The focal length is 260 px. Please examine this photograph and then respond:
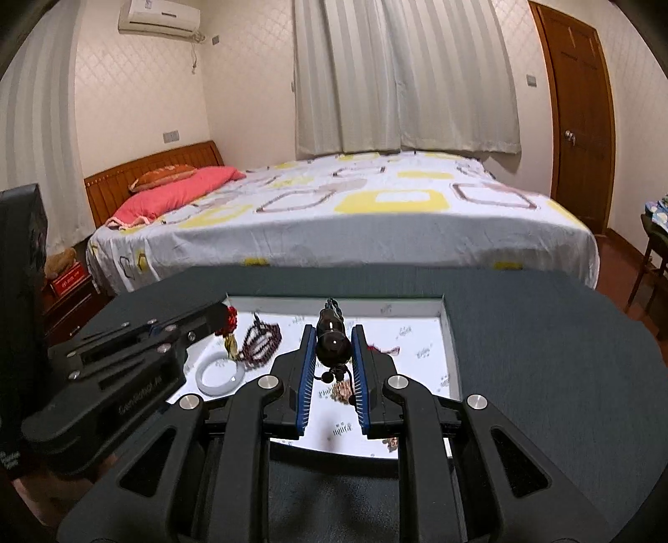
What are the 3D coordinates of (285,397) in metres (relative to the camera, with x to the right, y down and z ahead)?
(-0.015, 0.041, 0.074)

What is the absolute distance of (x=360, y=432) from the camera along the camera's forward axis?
0.202m

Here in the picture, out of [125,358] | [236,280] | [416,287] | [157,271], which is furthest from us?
[157,271]

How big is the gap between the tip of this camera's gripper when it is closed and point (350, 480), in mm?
144

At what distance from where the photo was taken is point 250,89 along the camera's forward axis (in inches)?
65.77

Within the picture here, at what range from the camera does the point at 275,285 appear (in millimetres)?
492

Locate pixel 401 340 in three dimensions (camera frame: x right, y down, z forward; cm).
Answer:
(8.1, 8.6, 29.7)

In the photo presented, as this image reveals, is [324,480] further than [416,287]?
No

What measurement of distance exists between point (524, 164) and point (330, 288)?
190.2 centimetres

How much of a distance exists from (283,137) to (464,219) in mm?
1817

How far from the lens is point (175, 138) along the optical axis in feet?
5.224

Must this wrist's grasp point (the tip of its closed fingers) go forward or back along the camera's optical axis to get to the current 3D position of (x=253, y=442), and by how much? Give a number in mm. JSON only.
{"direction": "back", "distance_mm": 77}

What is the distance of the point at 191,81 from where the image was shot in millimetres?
1568

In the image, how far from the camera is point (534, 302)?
0.317 metres

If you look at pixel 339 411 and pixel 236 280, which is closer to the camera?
pixel 339 411

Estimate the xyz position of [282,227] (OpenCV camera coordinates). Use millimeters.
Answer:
(-117, -95, 573)

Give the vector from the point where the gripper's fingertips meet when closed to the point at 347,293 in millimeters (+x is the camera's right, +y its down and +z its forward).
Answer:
(23, 4, 304)

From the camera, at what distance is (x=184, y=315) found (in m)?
0.134

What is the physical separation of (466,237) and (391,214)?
15.8cm

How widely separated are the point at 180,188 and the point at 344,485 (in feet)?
4.887

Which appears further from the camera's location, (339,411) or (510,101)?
(510,101)

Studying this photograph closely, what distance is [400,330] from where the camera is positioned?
12.26 inches

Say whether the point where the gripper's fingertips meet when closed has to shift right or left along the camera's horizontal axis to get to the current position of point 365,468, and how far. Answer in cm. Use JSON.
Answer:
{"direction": "right", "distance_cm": 2.6}

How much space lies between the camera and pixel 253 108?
1.762 metres

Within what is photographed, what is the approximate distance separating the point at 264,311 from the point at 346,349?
291mm

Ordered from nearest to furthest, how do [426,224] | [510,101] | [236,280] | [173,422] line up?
1. [173,422]
2. [426,224]
3. [236,280]
4. [510,101]

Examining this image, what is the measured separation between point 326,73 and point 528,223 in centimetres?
174.0
